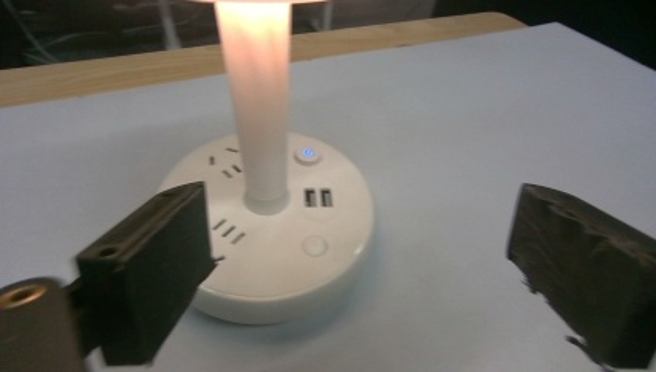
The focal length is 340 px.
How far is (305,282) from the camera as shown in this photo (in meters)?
0.15

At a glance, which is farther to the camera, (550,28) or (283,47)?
(550,28)

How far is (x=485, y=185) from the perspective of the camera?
9.60 inches

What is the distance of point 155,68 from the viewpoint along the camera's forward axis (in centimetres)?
33.2

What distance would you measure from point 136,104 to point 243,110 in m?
0.19

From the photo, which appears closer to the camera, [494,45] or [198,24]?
[494,45]

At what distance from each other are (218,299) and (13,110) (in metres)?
0.24

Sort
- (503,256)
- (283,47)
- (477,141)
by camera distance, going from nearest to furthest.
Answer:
(283,47), (503,256), (477,141)

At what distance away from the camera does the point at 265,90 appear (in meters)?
0.12

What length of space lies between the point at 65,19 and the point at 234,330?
71.88 inches

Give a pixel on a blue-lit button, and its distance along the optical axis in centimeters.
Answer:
(307, 155), 20.1 centimeters

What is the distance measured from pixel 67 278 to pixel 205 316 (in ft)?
0.25

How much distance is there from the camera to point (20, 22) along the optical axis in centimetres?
131.3

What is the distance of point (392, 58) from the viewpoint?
35.8cm

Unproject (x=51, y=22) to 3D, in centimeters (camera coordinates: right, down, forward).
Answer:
(-116.0, -68.7, 140.1)

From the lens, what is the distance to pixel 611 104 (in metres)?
0.34

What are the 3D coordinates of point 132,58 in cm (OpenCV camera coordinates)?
(-20.3, -13.2, 34.5)

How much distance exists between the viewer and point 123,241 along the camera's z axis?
0.06 meters
